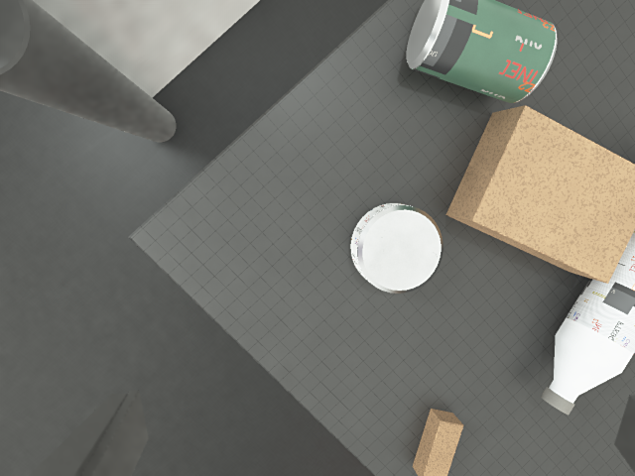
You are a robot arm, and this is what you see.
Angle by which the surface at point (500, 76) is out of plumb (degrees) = 41
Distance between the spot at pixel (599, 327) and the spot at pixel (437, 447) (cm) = 20.3
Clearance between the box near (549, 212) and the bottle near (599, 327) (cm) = 1.0
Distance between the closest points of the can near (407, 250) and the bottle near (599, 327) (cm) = 16.0
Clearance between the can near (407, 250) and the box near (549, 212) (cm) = 2.2
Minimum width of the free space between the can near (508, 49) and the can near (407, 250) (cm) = 11.8
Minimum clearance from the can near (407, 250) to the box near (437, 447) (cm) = 14.5
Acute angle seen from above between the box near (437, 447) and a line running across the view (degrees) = 74
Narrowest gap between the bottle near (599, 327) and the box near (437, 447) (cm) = 8.8
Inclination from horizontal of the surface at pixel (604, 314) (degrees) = 52
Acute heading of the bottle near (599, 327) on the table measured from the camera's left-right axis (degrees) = 59
